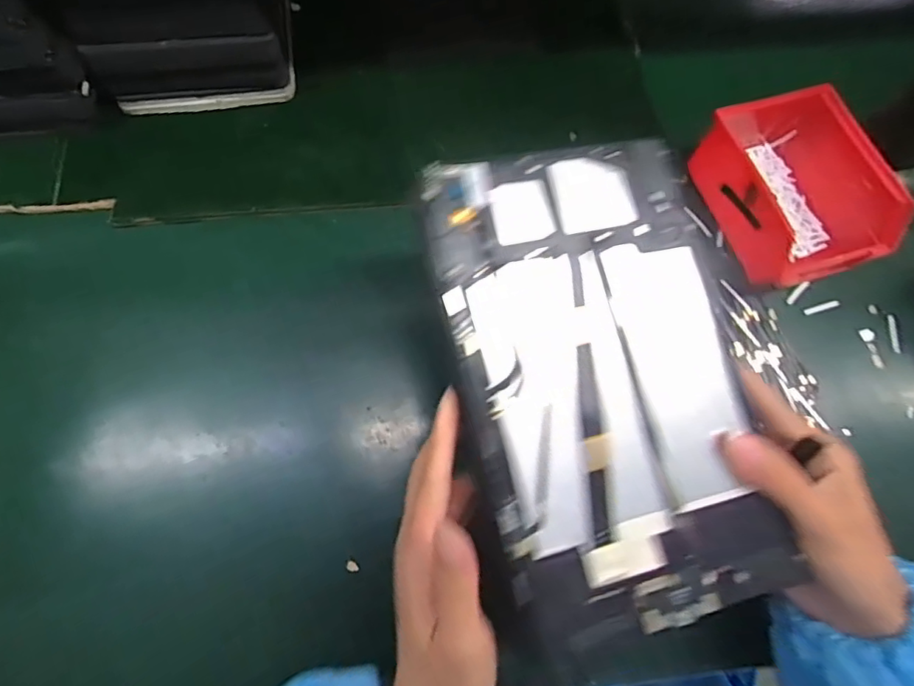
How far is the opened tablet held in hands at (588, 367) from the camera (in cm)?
28.1
